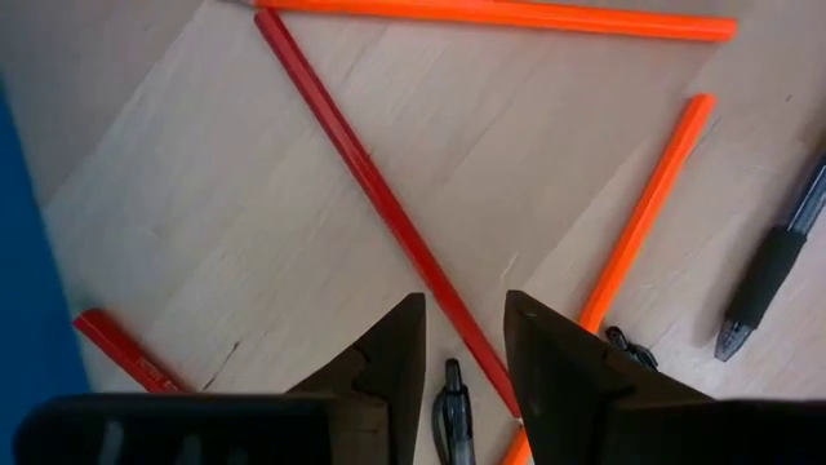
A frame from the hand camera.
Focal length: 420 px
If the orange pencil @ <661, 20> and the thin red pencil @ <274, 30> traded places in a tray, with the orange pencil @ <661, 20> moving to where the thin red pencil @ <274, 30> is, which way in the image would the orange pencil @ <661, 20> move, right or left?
left
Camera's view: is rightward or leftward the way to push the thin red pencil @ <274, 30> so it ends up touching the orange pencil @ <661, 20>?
rightward
